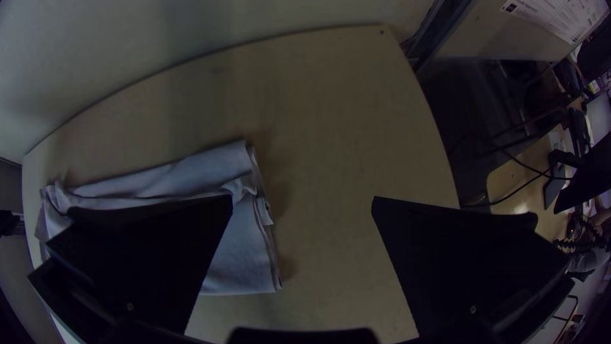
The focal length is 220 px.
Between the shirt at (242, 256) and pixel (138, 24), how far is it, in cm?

36.8 centimeters.

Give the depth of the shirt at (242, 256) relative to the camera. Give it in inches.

10.6 inches.

